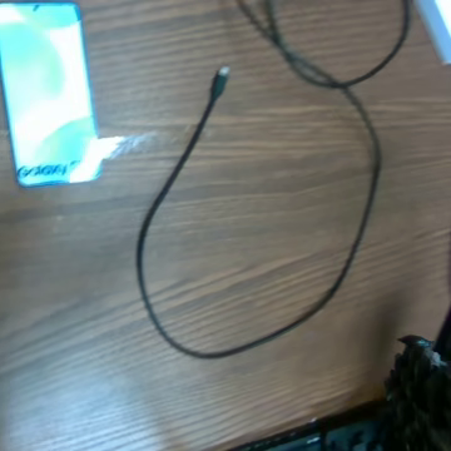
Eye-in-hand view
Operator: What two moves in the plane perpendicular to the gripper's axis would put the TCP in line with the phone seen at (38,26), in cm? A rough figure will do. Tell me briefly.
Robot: Move the gripper 12 cm left and 7 cm up.
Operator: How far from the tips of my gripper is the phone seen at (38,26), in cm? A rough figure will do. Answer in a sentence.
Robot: The distance from the fingertips to the phone seen at (38,26) is 35 cm.
